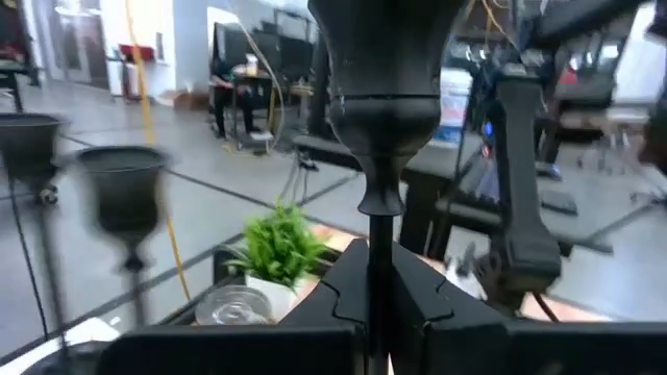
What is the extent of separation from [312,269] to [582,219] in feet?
2.08

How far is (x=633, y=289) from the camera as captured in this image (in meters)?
2.15

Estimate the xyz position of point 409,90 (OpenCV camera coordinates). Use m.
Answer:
(0.016, -0.022, 0.074)

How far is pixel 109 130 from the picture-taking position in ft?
14.64

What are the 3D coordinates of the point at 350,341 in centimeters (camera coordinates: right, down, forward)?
(0.2, 1.6, 3.5)

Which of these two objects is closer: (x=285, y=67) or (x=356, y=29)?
(x=356, y=29)

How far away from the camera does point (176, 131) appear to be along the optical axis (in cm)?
492.6

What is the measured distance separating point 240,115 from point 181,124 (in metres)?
1.46

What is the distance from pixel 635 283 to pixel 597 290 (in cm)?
34.5

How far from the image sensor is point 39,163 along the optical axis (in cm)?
15.1

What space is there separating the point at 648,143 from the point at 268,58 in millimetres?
4307

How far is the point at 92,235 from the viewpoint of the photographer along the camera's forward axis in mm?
2165

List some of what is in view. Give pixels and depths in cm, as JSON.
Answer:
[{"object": "matte black candle stick holder", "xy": [385, 72], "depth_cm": 7.3}]

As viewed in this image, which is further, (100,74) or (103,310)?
(100,74)

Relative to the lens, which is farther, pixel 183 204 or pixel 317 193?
pixel 317 193

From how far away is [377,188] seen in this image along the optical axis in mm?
82

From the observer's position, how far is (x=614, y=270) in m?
2.35

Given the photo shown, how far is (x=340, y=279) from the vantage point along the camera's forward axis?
75mm
